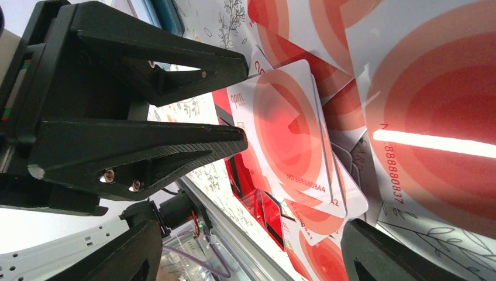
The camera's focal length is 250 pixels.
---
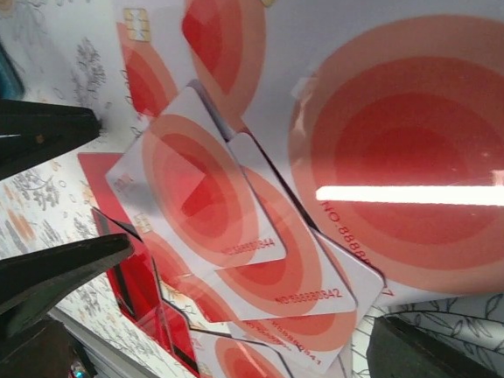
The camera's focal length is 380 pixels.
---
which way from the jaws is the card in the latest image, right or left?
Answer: Left
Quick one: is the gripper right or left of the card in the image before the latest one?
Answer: Left
